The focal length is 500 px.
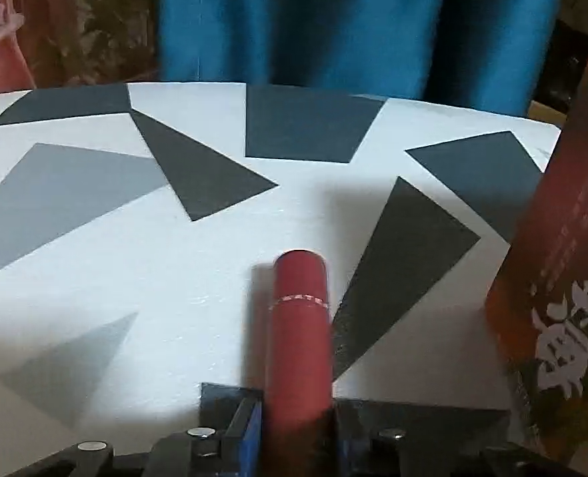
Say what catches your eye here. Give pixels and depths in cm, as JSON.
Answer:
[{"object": "red tube", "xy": [298, 336], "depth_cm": 16.1}]

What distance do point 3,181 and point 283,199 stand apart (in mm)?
168

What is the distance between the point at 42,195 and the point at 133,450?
0.537 feet

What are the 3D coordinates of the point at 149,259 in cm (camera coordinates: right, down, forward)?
(-6.6, 0.9, 22.2)

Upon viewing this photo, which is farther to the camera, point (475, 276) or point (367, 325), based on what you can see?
point (475, 276)

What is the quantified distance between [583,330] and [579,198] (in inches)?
1.69

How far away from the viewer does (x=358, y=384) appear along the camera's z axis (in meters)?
0.182

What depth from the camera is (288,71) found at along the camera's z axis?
0.393 m

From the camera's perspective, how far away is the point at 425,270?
0.761ft

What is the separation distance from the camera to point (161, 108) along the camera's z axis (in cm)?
33.5

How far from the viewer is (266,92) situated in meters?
0.364

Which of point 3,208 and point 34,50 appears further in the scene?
point 34,50

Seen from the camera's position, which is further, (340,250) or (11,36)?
(11,36)

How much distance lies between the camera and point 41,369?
17.2 cm

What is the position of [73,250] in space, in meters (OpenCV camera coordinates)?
(-0.106, 0.004, 0.223)

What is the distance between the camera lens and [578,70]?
753 millimetres

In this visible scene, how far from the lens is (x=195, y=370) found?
0.181 m

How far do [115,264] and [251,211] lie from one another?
74 mm
